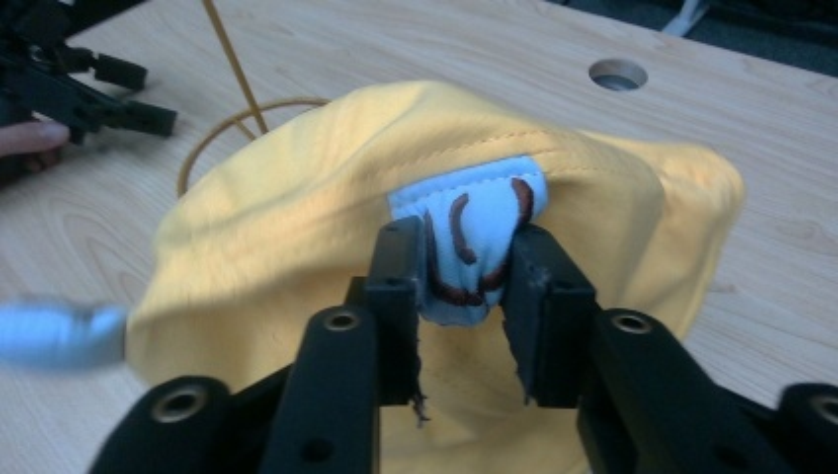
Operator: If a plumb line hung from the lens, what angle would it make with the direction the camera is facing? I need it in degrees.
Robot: 36°
